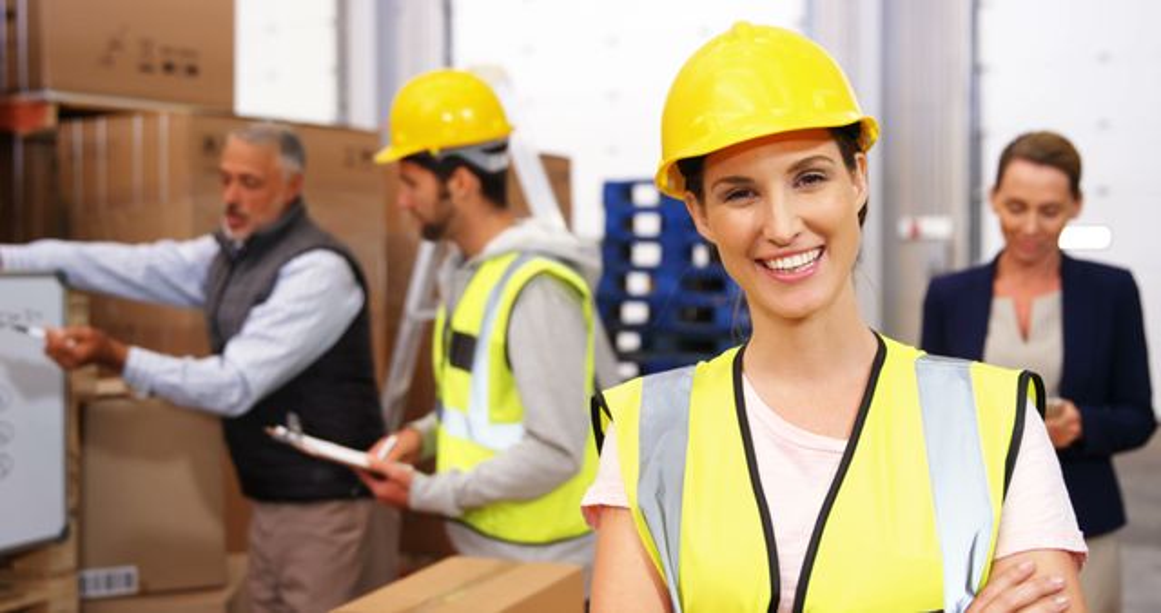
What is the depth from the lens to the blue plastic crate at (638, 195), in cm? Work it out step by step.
Edge pixels: (602, 203), (682, 203)
Physical size parallel to the image plane ≈ 35.8 cm
Size in the image = 682 − 602 = 80 px
Focal length ≈ 1280 px
Depth = focal length × physical size ÷ size in the image = 1280 × 35.8 ÷ 80 = 572.8 cm
